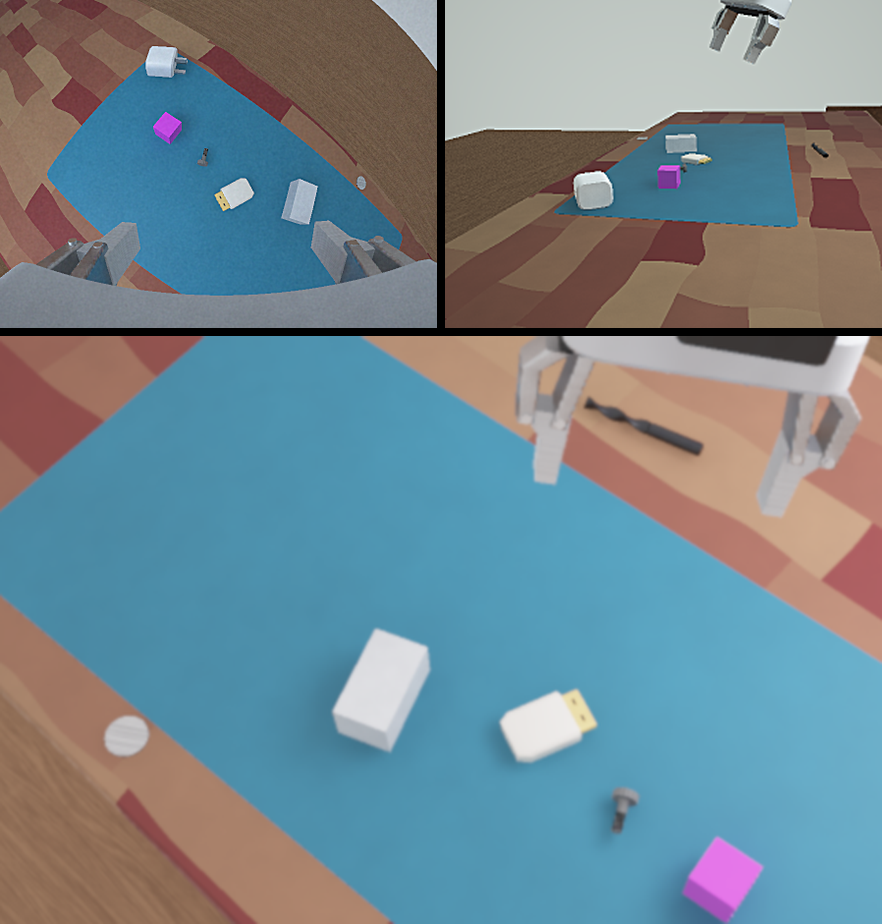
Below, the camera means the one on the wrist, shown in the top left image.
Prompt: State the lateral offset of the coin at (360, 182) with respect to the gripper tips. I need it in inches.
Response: Right by 9.9 in

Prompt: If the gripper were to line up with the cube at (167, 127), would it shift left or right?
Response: Left

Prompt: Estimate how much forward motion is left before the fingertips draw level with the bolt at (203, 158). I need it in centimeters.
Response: ~18.9 cm

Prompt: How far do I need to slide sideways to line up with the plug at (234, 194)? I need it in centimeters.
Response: Right by 1.2 cm

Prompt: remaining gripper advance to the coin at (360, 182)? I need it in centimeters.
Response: ~23.3 cm

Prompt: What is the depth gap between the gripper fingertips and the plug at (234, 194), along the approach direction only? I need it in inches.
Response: ~6.9 in

